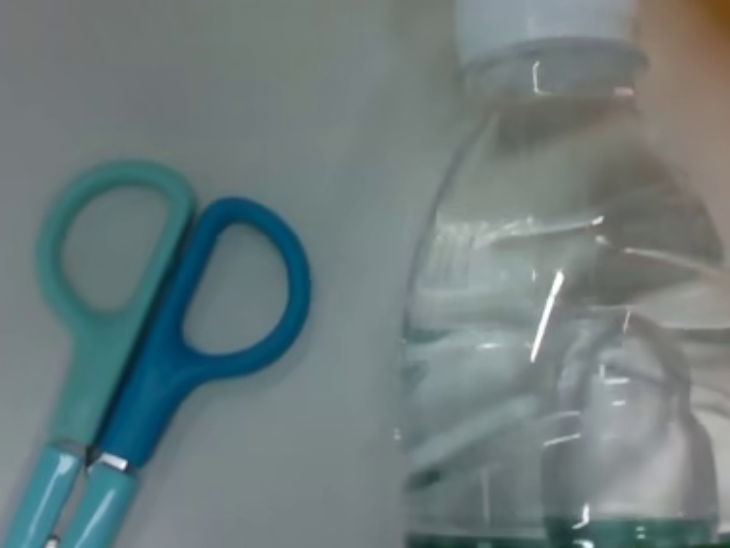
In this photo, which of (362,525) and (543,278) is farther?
(362,525)

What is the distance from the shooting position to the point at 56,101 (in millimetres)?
226

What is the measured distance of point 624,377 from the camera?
0.18 metres

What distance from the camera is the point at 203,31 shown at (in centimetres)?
23.0

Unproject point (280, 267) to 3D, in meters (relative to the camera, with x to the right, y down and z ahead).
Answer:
(-0.016, -0.001, 0.225)

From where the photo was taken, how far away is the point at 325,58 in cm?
23.1

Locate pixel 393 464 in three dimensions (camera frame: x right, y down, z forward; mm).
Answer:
(5, 35, 221)

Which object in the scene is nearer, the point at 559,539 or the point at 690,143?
the point at 559,539

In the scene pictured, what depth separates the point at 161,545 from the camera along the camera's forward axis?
216mm

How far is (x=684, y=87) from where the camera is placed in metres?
0.23

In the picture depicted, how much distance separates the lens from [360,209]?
22.7cm

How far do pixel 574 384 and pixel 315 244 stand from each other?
2.68 inches

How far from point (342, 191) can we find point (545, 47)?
52mm

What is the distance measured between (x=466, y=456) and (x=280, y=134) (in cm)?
8.0

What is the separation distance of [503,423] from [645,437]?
20 millimetres

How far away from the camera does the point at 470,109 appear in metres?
0.23

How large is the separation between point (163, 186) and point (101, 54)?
0.03 metres

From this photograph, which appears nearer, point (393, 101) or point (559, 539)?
point (559, 539)

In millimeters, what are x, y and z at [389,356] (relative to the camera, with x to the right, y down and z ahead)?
(5, 16, 224)

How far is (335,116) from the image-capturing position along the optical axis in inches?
9.03

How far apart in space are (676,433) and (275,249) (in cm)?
8.6
